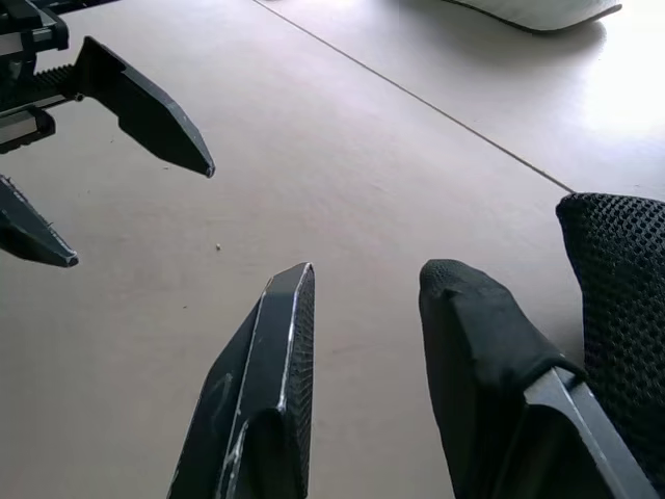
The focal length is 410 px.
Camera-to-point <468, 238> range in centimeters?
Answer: 20.8cm
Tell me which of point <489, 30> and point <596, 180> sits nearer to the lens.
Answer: point <596, 180>
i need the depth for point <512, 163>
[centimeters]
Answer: 24.5cm
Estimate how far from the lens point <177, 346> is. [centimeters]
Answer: 17.5cm
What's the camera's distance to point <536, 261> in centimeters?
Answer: 19.6cm
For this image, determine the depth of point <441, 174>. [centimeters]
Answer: 24.3cm
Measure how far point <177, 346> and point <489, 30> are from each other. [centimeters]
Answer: 36.9cm
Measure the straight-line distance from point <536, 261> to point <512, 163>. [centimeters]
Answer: 7.6cm
